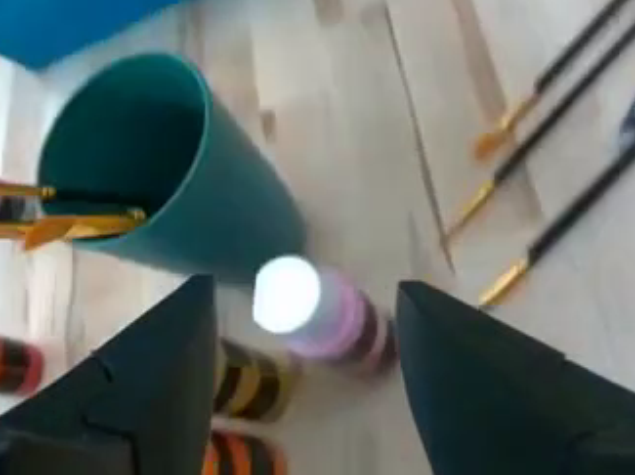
1. To reach the smooth teal cup at (147,141) in this image, which way should the thin brush at (542,247) go vertically?
Up.
2. quick one: does the smooth teal cup at (147,141) move right or left to get to the thin brush at (542,247)?
Right.
